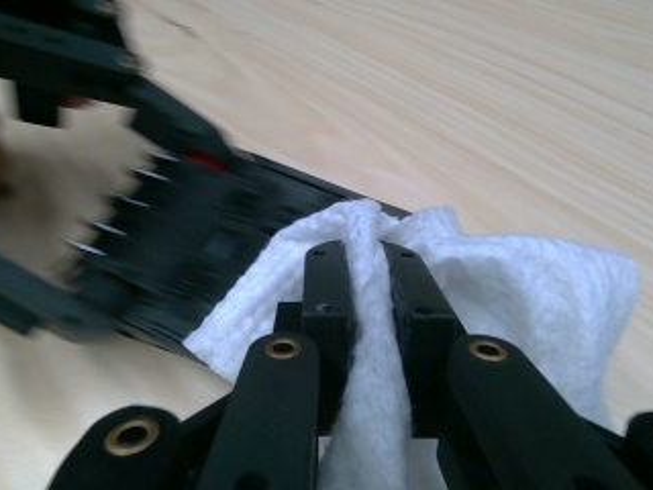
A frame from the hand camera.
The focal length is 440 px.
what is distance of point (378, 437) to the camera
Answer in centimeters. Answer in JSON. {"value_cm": 7}
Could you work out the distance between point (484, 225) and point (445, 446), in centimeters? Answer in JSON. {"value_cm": 12}
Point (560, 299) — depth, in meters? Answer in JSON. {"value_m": 0.10}
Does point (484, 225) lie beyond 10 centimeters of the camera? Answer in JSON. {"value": true}
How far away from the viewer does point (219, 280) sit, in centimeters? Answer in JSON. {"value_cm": 12}
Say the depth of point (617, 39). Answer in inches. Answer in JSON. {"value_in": 10}
